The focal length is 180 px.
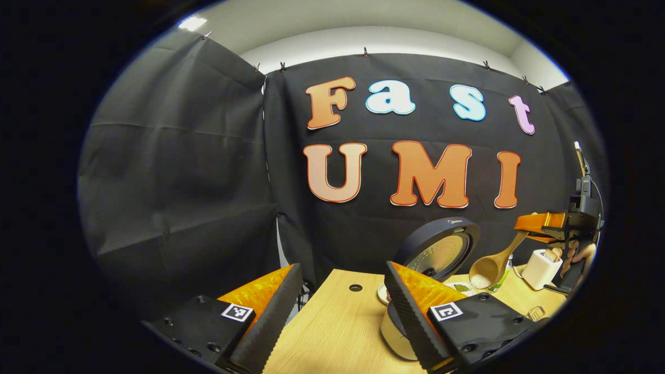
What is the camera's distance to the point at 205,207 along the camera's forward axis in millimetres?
593

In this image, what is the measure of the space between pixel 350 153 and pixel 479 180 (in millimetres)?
641

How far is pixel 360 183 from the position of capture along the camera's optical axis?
0.82 m

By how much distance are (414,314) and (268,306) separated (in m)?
0.08

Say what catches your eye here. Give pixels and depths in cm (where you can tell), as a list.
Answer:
- lid-up rice cooker [437,250]: 34.3 cm
- wooden spoon [491,263]

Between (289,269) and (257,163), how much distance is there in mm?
927

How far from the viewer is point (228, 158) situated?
0.74 metres

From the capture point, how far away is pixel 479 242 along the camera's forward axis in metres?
0.61

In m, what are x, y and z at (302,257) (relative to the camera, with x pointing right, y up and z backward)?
(-0.195, -0.509, -1.041)

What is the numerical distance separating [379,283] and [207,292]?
2.564 ft

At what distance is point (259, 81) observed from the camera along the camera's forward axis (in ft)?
3.01

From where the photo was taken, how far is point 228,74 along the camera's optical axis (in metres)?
0.65

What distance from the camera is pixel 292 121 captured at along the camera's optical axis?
98.6cm

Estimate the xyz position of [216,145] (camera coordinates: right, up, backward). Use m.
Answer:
(-0.527, 0.216, -0.669)

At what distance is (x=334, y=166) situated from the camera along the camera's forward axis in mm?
875

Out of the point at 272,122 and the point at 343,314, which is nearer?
the point at 343,314

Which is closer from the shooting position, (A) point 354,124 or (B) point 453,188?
(B) point 453,188

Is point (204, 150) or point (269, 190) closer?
point (204, 150)
